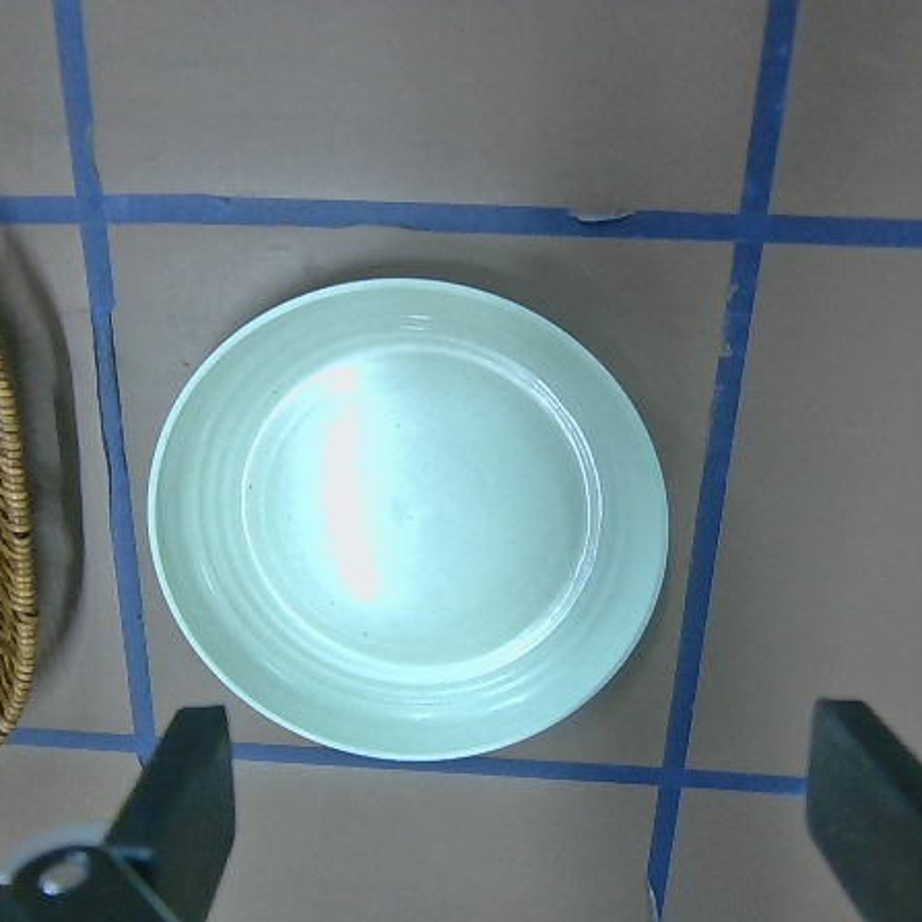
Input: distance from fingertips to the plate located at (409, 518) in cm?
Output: 22.5 cm.
